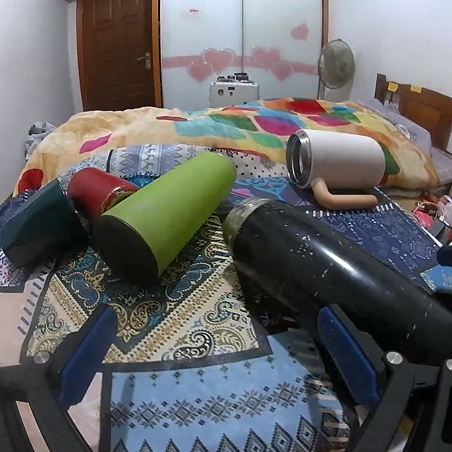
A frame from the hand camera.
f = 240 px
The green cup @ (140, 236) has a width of 0.057 m.
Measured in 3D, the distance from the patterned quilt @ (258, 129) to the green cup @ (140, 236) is 0.643 m.
